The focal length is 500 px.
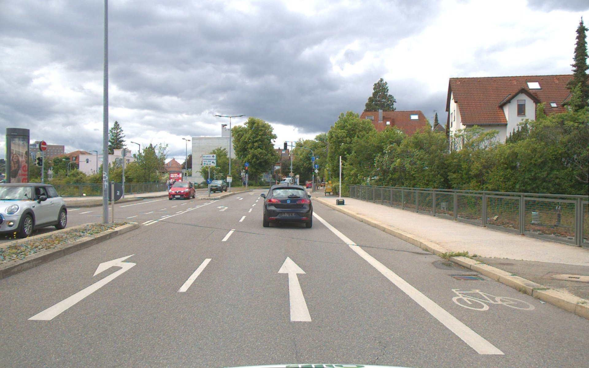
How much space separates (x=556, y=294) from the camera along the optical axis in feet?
21.8

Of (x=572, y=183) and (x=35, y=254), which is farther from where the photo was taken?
(x=572, y=183)

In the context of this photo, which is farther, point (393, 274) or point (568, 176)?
point (568, 176)

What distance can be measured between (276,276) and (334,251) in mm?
3539

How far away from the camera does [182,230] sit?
15233mm

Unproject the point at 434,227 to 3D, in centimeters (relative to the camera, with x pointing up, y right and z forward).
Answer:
(-141, 429, 1570)

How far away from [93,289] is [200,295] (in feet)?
5.15

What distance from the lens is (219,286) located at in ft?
23.9

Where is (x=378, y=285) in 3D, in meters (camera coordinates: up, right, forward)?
(-1.52, 1.21, 7.57)

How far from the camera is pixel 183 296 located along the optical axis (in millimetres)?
6561

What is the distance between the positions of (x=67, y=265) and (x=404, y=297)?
592 cm

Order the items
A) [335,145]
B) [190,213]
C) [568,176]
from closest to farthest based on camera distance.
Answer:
[190,213], [568,176], [335,145]

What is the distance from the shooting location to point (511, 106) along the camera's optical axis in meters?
44.4

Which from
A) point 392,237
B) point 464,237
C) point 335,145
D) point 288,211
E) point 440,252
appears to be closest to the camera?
point 440,252

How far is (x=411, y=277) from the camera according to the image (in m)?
8.19

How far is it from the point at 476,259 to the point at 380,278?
8.30 feet

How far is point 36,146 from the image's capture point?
30741 mm

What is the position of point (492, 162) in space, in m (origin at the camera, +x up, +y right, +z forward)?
(1.28, 13.95, 35.71)

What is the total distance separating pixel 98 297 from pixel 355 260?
16.9 ft

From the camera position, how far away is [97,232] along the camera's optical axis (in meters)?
12.7

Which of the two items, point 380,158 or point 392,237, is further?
point 380,158

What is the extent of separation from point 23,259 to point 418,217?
14.7 meters

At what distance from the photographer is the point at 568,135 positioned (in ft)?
109
